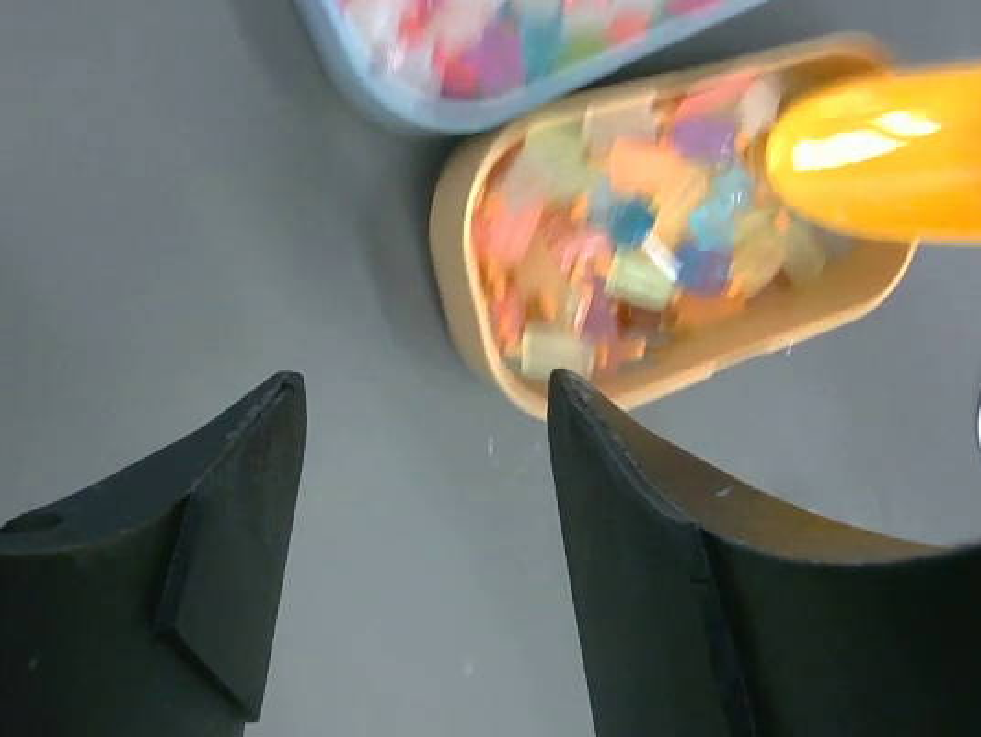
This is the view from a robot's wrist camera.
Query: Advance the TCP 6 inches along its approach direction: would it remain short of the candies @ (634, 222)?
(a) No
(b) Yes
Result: a
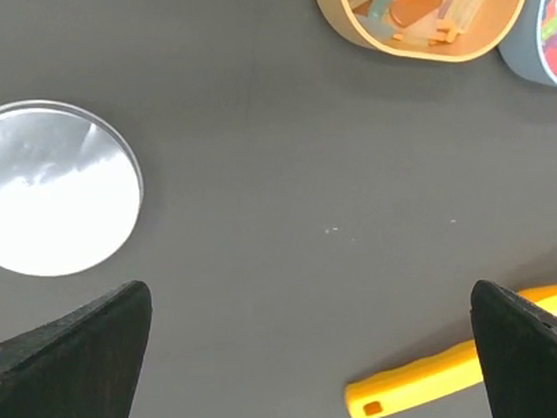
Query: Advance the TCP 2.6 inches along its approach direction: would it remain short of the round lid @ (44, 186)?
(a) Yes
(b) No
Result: a
